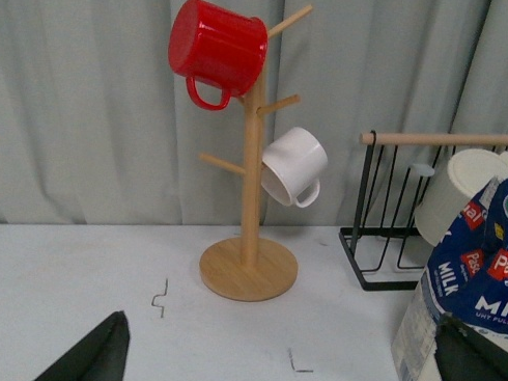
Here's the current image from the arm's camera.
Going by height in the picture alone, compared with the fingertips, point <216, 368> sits lower.
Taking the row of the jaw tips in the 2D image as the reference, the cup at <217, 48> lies above it.
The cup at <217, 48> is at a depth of 35.7 centimeters.
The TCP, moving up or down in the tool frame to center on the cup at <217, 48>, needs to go 2.6 centimeters up.
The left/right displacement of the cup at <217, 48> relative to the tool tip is 2.5 centimeters left.
